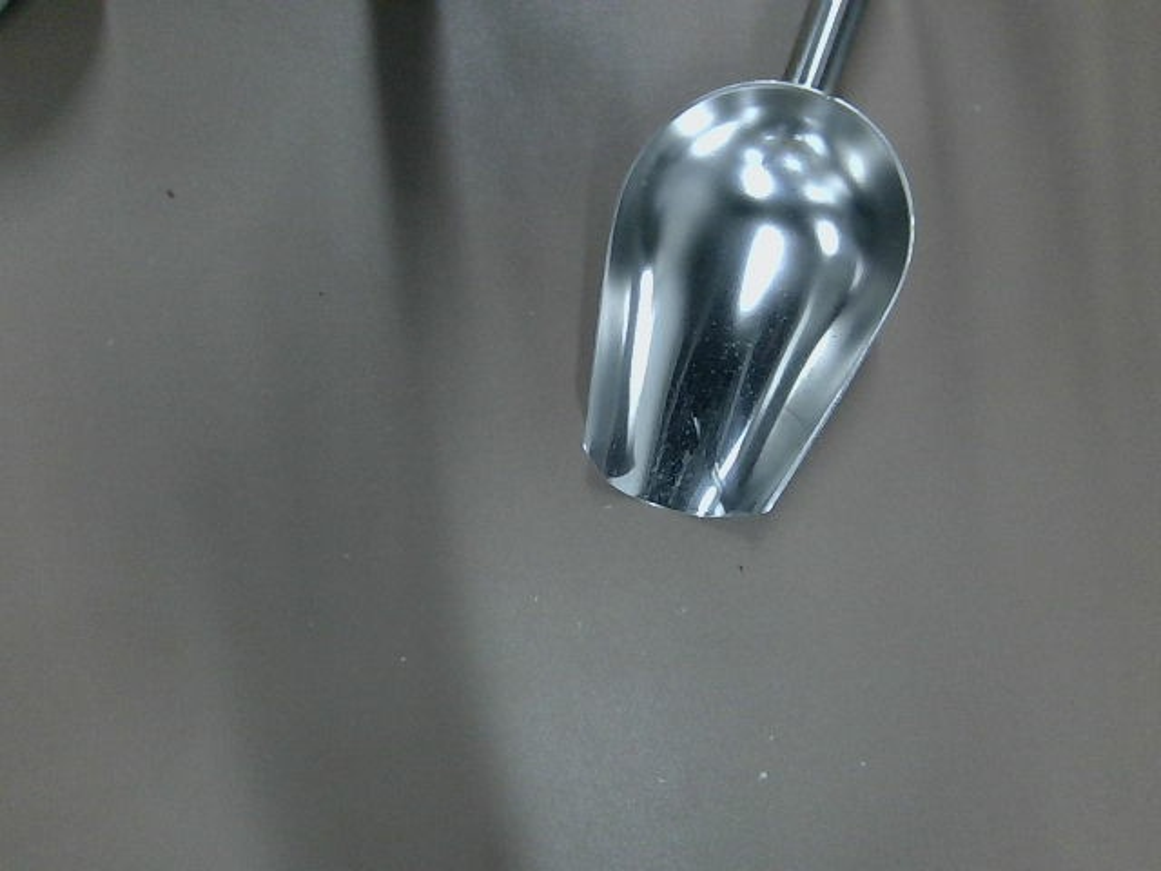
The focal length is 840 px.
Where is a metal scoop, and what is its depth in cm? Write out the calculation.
Position in the image: (748, 309)
Edge pixels: (614, 214), (901, 291)
Span in pixels = sqrt((901 - 614)^2 + (291 - 214)^2) = 297 px
Physical span: about 10.0 cm
Depth = focal length * physical span / span in pixels = 840 * 10.0 / 297 = 28.3 cm
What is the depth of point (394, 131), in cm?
30.8
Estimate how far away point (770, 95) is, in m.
0.27
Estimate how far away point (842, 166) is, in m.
0.27
